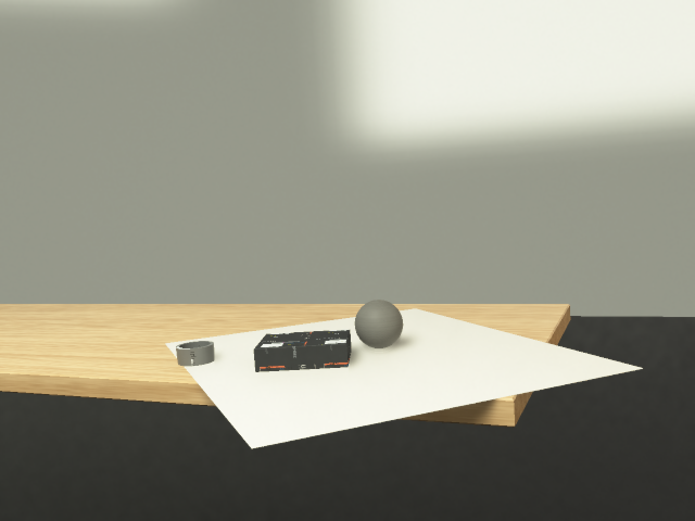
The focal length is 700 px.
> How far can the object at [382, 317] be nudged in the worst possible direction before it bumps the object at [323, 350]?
Roughly 0.7 centimetres
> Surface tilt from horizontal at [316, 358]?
Roughly 90°
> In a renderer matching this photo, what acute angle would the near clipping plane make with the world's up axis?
Roughly 5°
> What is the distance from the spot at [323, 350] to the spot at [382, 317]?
Roughly 10.6 centimetres
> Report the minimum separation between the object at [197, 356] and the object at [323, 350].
Roughly 7.0 centimetres
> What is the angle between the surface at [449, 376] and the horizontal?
Roughly 0°
